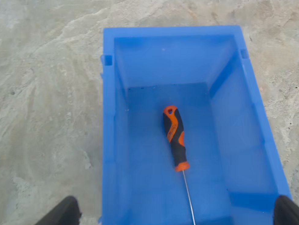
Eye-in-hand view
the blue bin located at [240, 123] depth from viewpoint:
22.8 cm
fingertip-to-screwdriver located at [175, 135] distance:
17.2 cm
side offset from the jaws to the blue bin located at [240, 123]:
Right 7.3 cm
